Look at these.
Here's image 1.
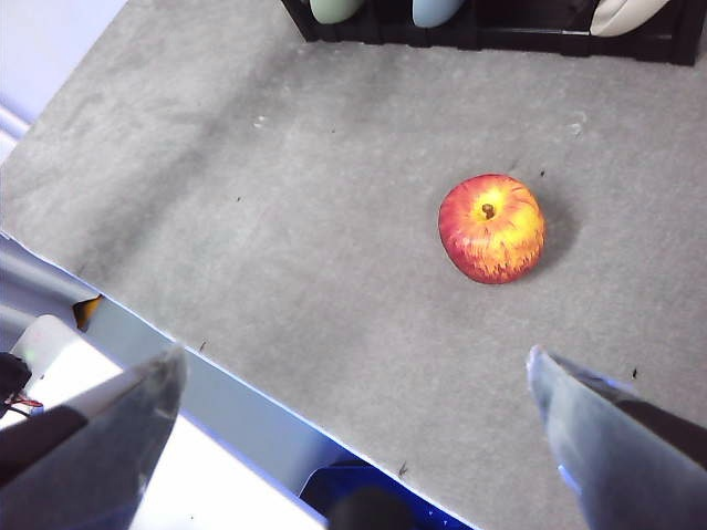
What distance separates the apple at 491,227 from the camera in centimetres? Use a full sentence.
Looking through the camera, the apple at 491,227 is about 32.2 centimetres away.
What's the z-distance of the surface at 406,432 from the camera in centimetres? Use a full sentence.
The surface at 406,432 has a depth from the camera of 35.3 centimetres.
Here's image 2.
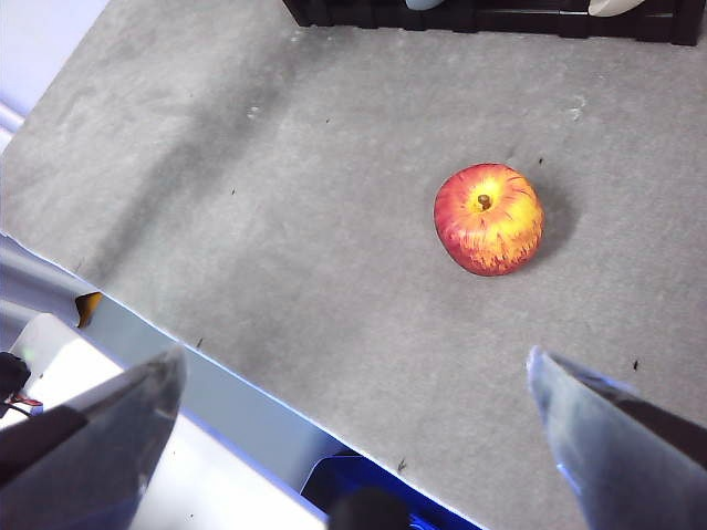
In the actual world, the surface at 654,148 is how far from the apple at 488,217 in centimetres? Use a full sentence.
In the real scene, the surface at 654,148 and the apple at 488,217 are separated by 14.3 centimetres, point to point.
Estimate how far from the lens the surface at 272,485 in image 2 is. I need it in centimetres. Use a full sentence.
The distance from the camera to the surface at 272,485 in image 2 is 37.0 centimetres.
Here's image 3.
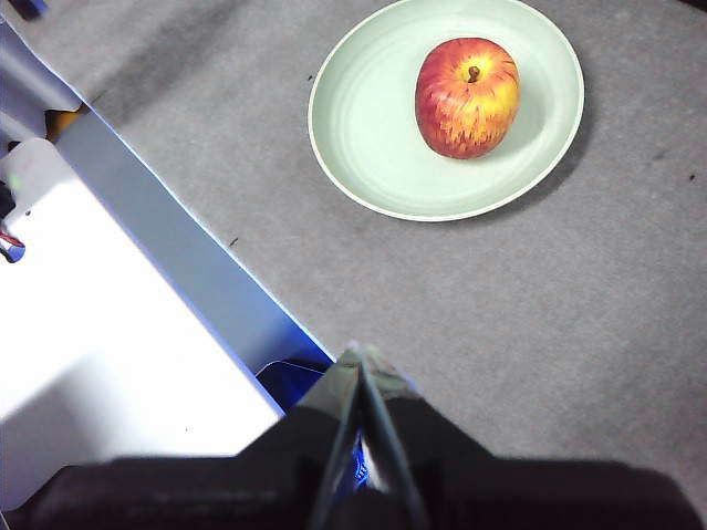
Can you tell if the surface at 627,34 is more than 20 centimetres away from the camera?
yes
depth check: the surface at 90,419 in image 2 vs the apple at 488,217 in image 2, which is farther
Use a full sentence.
Ranking the surface at 90,419 in image 2 and the apple at 488,217 in image 2 by depth, the farther comes out as the apple at 488,217 in image 2.
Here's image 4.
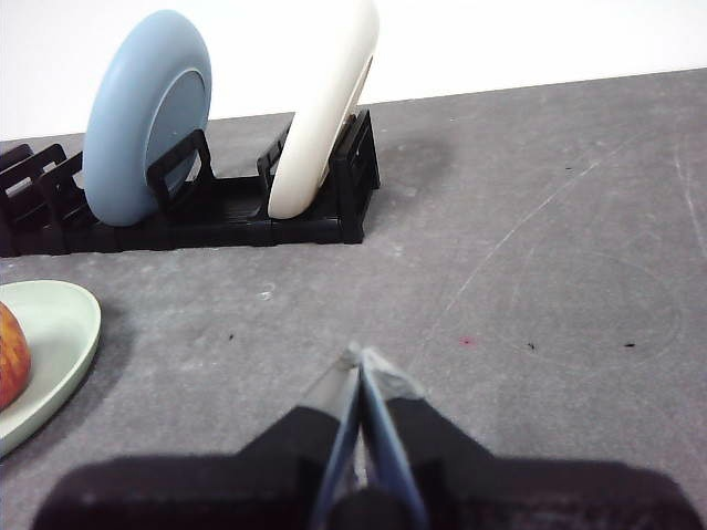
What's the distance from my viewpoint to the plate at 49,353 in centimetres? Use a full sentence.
The plate at 49,353 appears at a camera distance of 36.1 centimetres.
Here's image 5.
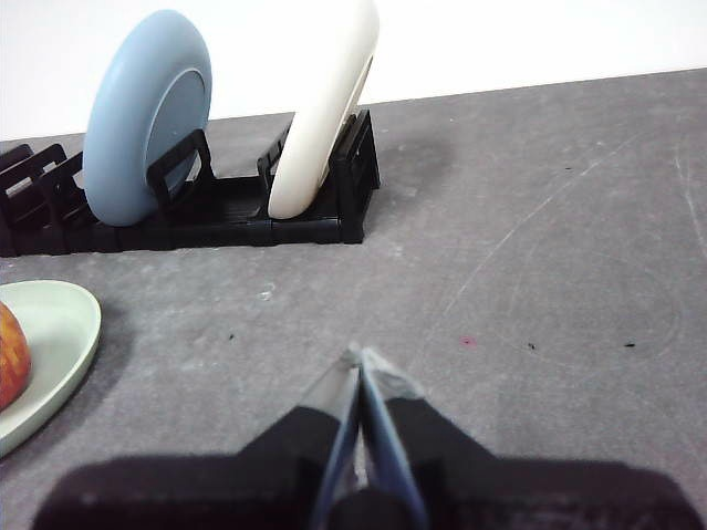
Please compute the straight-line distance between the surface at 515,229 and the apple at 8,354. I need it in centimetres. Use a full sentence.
From the surface at 515,229 to the apple at 8,354 it is 36.0 centimetres.
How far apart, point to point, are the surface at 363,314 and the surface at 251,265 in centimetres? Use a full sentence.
The actual distance between the surface at 363,314 and the surface at 251,265 is close to 12.6 centimetres.
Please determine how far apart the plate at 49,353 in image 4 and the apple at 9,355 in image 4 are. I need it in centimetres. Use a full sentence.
From the plate at 49,353 in image 4 to the apple at 9,355 in image 4 it is 5.7 centimetres.
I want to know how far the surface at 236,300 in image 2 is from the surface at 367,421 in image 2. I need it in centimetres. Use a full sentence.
The distance from the surface at 236,300 in image 2 to the surface at 367,421 in image 2 is 17.2 centimetres.
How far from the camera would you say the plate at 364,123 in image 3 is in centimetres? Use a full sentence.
The depth of the plate at 364,123 in image 3 is 40.2 centimetres.
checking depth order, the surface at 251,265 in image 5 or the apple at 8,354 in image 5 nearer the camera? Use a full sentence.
From the camera's viewpoint, the closer of the surface at 251,265 in image 5 and the apple at 8,354 in image 5 is the apple at 8,354 in image 5.
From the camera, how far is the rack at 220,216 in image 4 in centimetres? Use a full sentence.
The z-distance from the camera to the rack at 220,216 in image 4 is 48.9 centimetres.
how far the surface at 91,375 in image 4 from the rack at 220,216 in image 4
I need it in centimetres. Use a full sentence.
As the crow flies, the surface at 91,375 in image 4 to the rack at 220,216 in image 4 is 20.1 centimetres.
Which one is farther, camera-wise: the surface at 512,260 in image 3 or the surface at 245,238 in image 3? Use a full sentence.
Of the surface at 512,260 in image 3 and the surface at 245,238 in image 3, the more distant from the viewpoint is the surface at 245,238 in image 3.
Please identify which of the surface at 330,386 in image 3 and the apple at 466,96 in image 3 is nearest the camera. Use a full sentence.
Weighing the surface at 330,386 in image 3 against the apple at 466,96 in image 3 for camera distance, the nearer is the surface at 330,386 in image 3.
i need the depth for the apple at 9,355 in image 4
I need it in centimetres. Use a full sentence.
The depth of the apple at 9,355 in image 4 is 30.4 centimetres.
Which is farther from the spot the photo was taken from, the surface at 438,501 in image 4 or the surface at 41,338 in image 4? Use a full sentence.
Given the surface at 438,501 in image 4 and the surface at 41,338 in image 4, the farther one from the lens is the surface at 41,338 in image 4.
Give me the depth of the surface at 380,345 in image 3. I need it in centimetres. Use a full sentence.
The surface at 380,345 in image 3 has a depth from the camera of 34.2 centimetres.
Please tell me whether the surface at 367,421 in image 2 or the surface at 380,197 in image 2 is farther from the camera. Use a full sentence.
Comparing the surface at 367,421 in image 2 with the surface at 380,197 in image 2, the object at greater depth is the surface at 380,197 in image 2.
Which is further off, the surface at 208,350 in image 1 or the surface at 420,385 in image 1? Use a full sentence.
Of the surface at 208,350 in image 1 and the surface at 420,385 in image 1, the one with the larger depth is the surface at 208,350 in image 1.
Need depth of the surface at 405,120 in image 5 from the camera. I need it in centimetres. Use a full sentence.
From where the picture was taken, the surface at 405,120 in image 5 is about 66.7 centimetres away.
